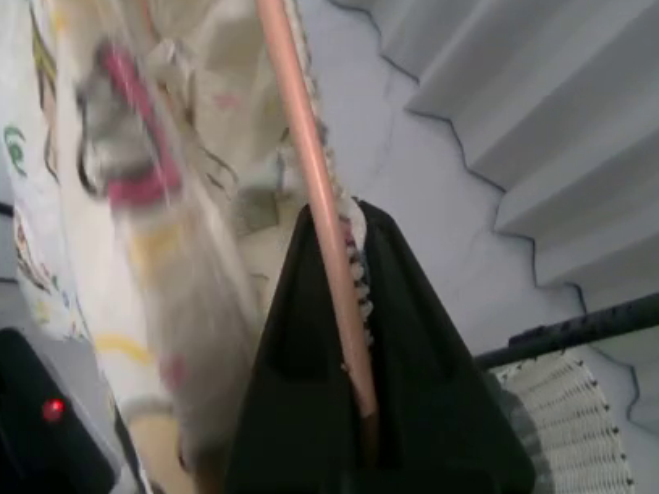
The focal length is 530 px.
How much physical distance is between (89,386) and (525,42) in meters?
1.17

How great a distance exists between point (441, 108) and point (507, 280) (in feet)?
1.65

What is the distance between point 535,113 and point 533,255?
39.8 cm

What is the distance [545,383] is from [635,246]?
498 millimetres

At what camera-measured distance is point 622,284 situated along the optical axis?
4.394 ft

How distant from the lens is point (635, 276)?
1299 millimetres

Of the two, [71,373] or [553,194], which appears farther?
[553,194]

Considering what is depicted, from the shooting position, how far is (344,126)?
1.39 metres

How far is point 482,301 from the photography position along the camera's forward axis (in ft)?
4.43

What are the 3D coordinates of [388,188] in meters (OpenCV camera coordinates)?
(0.152, -0.155, 1.371)

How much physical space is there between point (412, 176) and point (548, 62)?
1.373 feet

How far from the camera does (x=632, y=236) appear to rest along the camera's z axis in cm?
118.7

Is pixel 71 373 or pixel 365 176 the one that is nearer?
pixel 71 373

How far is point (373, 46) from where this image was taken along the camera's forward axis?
153.6cm

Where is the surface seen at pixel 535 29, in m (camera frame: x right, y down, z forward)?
(0.472, -0.500, 1.207)

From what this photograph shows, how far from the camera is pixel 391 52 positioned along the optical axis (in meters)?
1.52

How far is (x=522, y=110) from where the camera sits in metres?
1.28

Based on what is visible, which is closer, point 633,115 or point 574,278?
point 633,115

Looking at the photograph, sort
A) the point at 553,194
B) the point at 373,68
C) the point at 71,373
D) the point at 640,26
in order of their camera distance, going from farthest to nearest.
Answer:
the point at 373,68 → the point at 553,194 → the point at 640,26 → the point at 71,373

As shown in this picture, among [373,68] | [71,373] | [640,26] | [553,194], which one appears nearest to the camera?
[71,373]

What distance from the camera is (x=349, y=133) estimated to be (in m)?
1.39

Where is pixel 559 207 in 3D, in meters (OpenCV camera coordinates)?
(0.556, -0.097, 1.292)

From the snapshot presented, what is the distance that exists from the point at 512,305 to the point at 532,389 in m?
0.51
